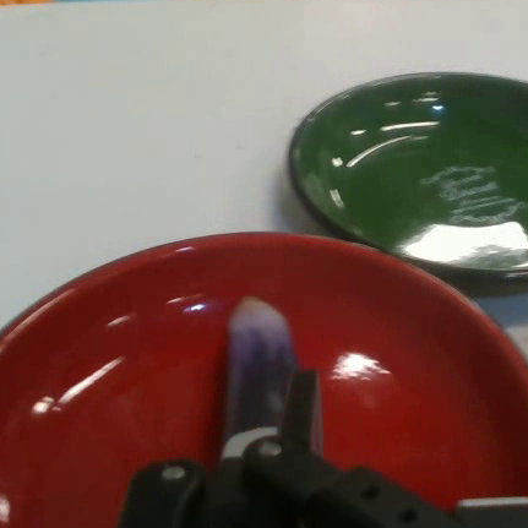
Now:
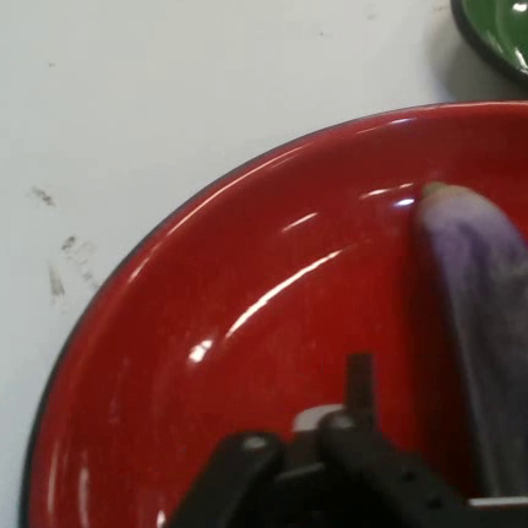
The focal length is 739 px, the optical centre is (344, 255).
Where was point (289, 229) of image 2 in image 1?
[130, 312]
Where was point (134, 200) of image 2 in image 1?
[23, 278]
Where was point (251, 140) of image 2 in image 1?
[124, 238]
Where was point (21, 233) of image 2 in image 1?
out of view
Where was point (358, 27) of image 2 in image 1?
[228, 155]
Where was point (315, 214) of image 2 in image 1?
[151, 303]
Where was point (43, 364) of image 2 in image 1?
out of view
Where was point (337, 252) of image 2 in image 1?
[164, 331]
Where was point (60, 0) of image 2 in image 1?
out of view
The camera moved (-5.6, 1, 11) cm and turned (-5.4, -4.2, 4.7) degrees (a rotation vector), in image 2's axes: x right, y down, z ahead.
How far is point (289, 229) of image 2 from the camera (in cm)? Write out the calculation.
Same point in image 1: (130, 312)
Lens distortion: small
With the camera's turn undone = (130, 312) rotated by (5.4, 4.2, -4.7) degrees = (191, 257)
Parallax in x = 191 - 289 = -98 px
Pixels from centre = 191 - 344 = -153 px
Depth = (focal length · move right - pixels from centre · move ahead) / parallax = (739 · (-5.6) - (-153) · 11) / (-98) = (-4138.4 - (-1683)) / (-98) = -2455.4 / (-98) = 25.1 cm
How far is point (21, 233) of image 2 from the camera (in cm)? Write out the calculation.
Same point in image 1: out of view, so can't triangulate
Estimated depth ≈ 29.6 cm
